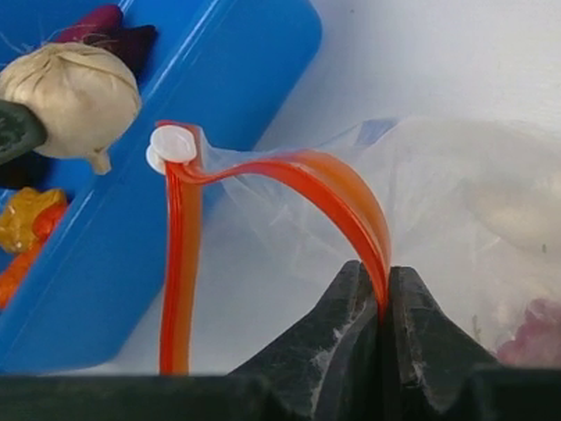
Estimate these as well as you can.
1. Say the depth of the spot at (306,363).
8.7 centimeters
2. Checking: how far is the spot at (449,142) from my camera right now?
38.2 centimeters
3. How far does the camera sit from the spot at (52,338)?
44.0 centimeters
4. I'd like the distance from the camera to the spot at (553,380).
3.1 centimeters
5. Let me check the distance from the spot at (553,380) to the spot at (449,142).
36.7 centimeters
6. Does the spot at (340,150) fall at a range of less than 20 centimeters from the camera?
No
